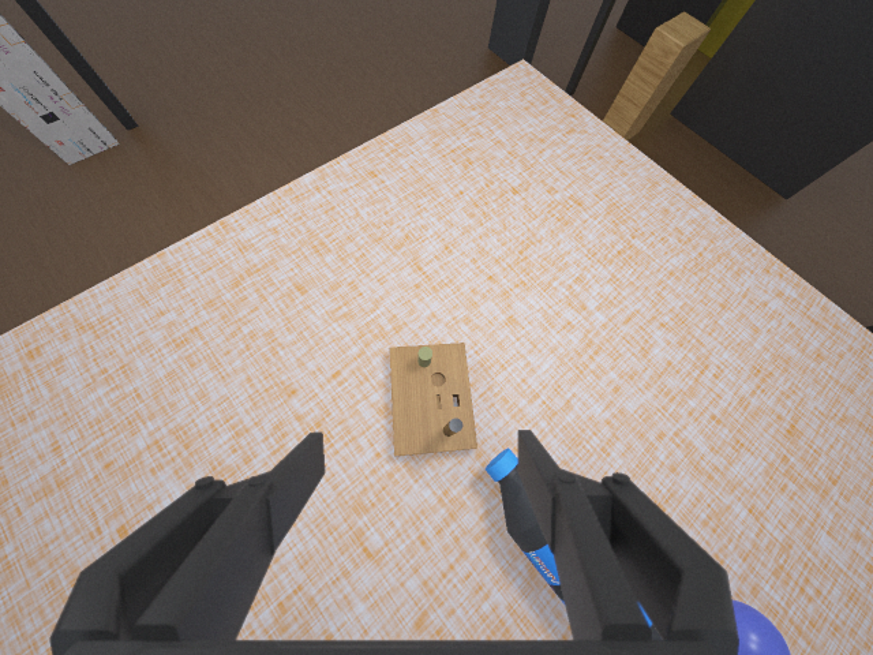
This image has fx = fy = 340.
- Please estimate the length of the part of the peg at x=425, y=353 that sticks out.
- 2.9 cm.
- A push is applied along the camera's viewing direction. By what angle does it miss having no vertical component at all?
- 69°.
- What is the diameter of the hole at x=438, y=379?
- 1.5 cm.
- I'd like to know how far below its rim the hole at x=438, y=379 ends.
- 0.7 cm.
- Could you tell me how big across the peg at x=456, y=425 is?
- 1.1 cm.
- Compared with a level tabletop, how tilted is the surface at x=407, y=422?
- 0°.
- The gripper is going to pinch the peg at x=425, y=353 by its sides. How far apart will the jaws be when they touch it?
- 1.4 cm.
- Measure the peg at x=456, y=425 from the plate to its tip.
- 6.0 cm.
